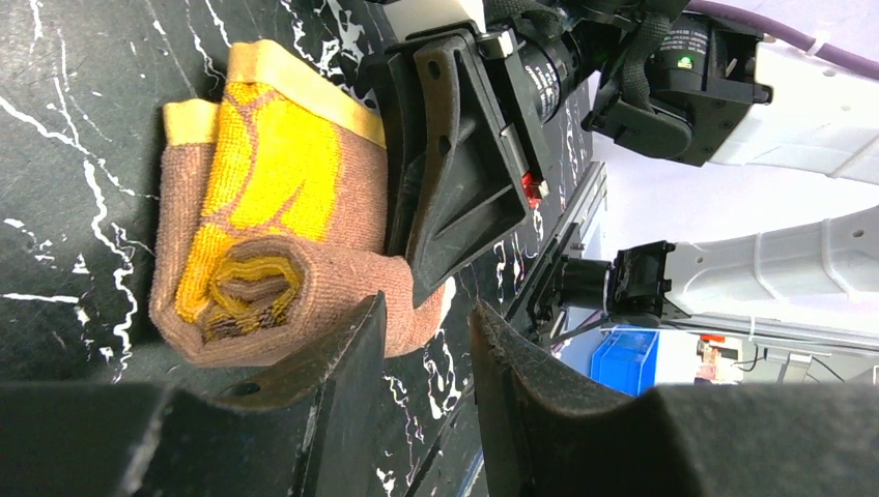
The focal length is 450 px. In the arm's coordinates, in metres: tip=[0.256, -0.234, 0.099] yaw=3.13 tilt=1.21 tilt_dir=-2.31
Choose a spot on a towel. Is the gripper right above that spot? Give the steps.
Towel: at (273, 206)
Going straight down, the gripper lands at: (257, 287)
Offset right in the image ≈ -0.006 m (measured in the arm's xy plane; from this camera angle, the point appears right of the landing spot)
Offset up in the image ≈ 0.035 m
Image right, in the arm's axes = (cos(yaw), sin(yaw)) = (cos(3.13), sin(3.13)) = (-1.000, 0.012)
Image up, in the arm's axes = (-sin(yaw), cos(yaw)) = (-0.012, -1.000)
Move = offset right × image right + offset up × image up = -0.006 × (-1.000, 0.012) + 0.035 × (-0.012, -1.000) = (0.006, -0.035) m
Target = tip + move = (0.256, -0.234) + (0.006, -0.035) = (0.262, -0.269) m
Length of the move = √(0.006² + (-0.035)²) = 0.036 m
Lined up (within 0.02 m)? 0.036 ≥ 0.02, so no
